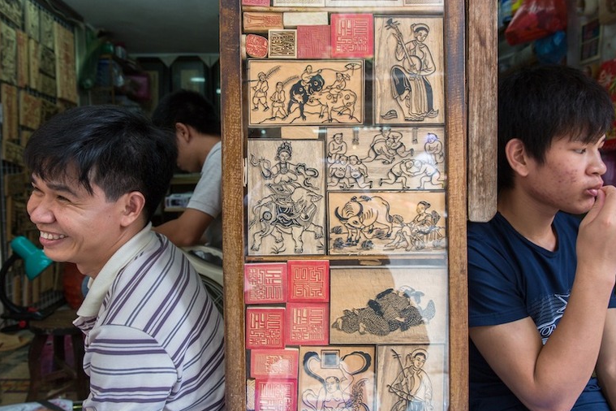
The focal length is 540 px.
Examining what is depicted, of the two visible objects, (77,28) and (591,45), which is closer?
(591,45)

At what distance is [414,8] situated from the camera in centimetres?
110

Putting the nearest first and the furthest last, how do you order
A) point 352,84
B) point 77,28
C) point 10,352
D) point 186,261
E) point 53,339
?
point 352,84, point 186,261, point 53,339, point 10,352, point 77,28

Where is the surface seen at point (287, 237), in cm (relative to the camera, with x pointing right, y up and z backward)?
(-4, -7, -110)

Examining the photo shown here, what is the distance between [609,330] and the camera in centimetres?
134

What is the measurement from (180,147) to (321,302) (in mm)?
1821

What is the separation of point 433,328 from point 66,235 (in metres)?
0.83

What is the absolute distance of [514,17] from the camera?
362 cm

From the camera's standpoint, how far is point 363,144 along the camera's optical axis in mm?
1105

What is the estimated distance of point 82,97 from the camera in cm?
538

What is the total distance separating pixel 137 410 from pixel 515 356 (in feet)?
2.58

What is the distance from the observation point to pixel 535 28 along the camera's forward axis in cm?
360

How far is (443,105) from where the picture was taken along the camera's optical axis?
1.10 m

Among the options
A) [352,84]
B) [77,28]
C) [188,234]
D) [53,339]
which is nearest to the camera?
[352,84]

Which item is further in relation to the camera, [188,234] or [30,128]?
[30,128]

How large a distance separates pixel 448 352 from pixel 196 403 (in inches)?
21.9

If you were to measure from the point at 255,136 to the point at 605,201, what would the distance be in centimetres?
78

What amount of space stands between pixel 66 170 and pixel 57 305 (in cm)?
390

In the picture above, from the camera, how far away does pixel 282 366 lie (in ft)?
3.63

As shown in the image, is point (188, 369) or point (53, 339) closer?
point (188, 369)

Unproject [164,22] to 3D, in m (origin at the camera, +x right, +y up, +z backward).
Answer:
(-1.37, 1.75, -5.17)

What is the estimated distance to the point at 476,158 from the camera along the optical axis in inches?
44.1

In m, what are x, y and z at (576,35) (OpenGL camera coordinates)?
(1.89, 1.20, -3.76)
